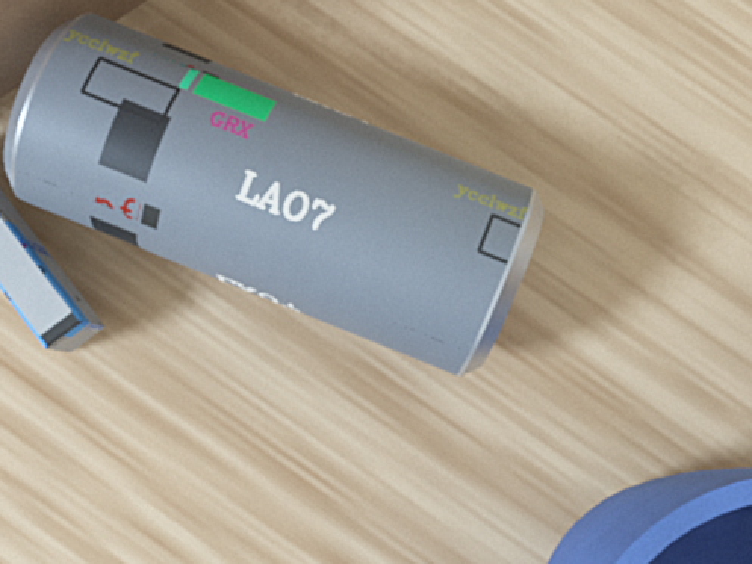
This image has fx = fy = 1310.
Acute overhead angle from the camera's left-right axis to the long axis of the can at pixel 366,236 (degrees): 22
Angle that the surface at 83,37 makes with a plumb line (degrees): 51
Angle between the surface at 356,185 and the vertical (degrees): 76
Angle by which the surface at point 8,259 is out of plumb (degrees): 90
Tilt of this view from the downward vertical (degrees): 5
